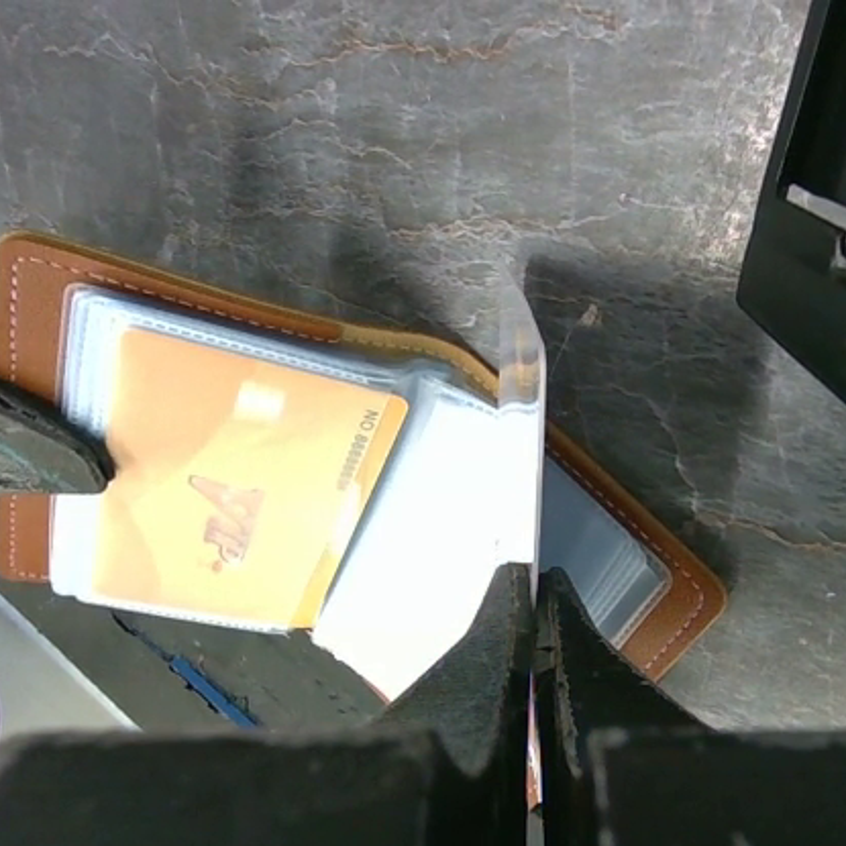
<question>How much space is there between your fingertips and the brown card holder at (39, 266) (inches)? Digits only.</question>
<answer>4</answer>
